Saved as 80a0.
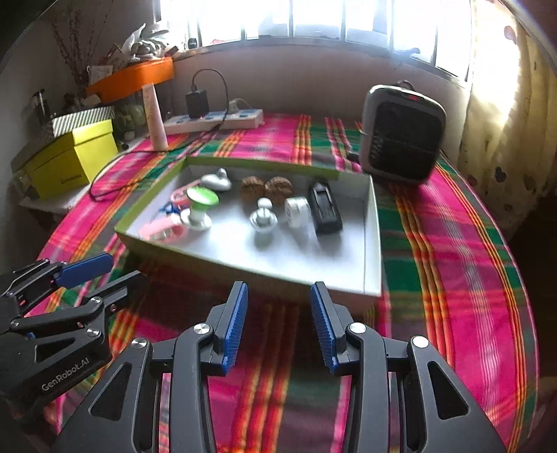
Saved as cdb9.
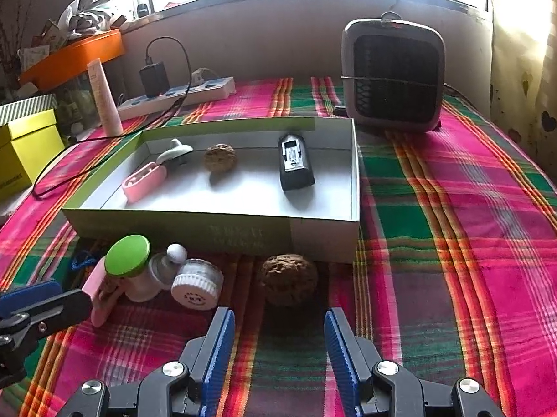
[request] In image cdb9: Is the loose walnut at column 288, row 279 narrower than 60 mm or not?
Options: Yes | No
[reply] Yes
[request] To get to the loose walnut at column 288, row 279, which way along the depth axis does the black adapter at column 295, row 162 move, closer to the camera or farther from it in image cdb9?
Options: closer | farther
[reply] closer
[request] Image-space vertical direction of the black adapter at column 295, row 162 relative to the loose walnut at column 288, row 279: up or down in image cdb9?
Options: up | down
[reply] up
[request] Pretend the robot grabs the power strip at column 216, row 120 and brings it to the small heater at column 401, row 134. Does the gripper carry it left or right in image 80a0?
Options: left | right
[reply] right
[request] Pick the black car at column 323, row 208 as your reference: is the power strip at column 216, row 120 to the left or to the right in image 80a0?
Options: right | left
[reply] left
